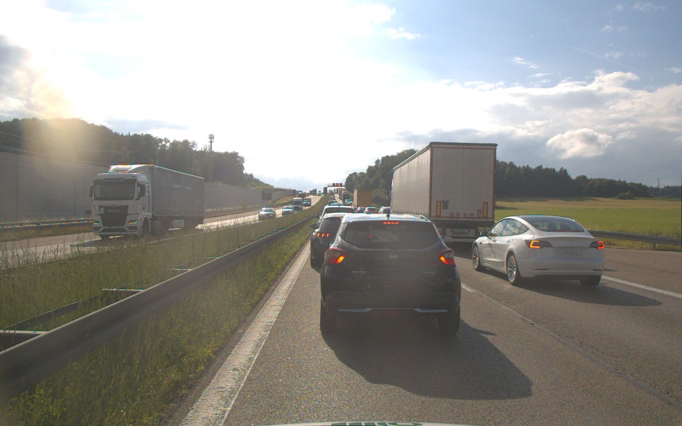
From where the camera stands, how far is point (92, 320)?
456 centimetres

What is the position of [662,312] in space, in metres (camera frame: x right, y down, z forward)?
(4.90, 1.53, 8.89)

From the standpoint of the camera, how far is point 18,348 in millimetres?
3665

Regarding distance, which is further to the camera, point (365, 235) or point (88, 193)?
point (88, 193)

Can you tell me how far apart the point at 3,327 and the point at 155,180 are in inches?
1235

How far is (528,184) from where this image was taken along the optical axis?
21.8 meters

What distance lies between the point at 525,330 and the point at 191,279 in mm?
4322

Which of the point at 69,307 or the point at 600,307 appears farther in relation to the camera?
the point at 600,307

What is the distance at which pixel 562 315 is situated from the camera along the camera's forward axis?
8620 millimetres

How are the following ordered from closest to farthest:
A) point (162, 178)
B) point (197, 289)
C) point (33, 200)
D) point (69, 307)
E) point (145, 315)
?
point (69, 307) → point (145, 315) → point (197, 289) → point (162, 178) → point (33, 200)

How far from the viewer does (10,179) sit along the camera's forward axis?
4397 centimetres

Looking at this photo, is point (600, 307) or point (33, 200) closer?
point (600, 307)

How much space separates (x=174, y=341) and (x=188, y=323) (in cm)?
52

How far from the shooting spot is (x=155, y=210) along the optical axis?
3414 centimetres

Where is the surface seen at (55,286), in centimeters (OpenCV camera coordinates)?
(-296, 75, 583)

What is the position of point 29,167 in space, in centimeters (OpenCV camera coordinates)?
(-2591, -325, 4684)

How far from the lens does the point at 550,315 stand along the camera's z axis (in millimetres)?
8650

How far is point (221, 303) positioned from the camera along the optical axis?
7221 millimetres

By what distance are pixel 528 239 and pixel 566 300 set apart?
2.00 meters

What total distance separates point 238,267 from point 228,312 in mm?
3549

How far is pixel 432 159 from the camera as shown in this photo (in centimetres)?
2174

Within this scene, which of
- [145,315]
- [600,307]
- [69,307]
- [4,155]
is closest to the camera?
[69,307]

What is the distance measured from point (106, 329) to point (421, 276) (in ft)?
11.3
